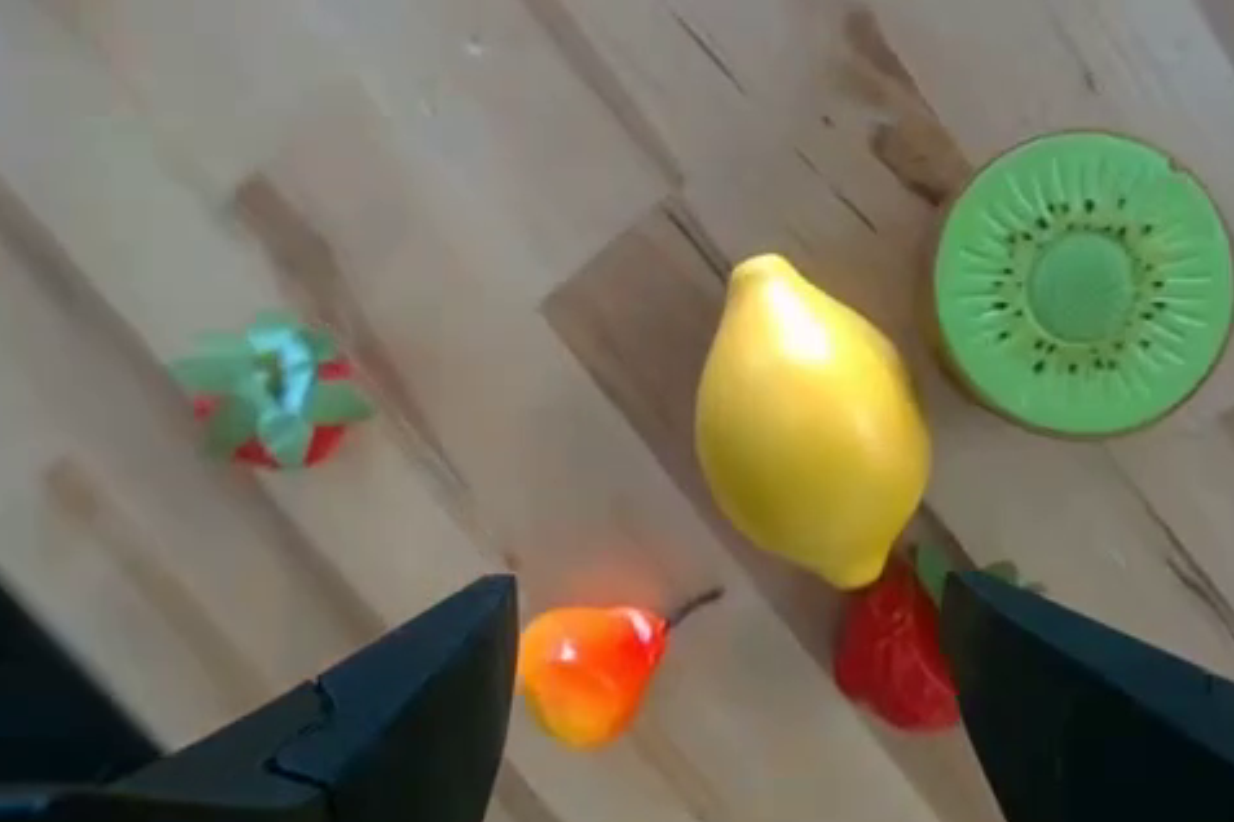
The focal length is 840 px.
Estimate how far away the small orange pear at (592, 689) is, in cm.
18.6
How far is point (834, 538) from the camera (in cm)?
15.1
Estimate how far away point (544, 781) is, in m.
0.23
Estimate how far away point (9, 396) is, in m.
0.23
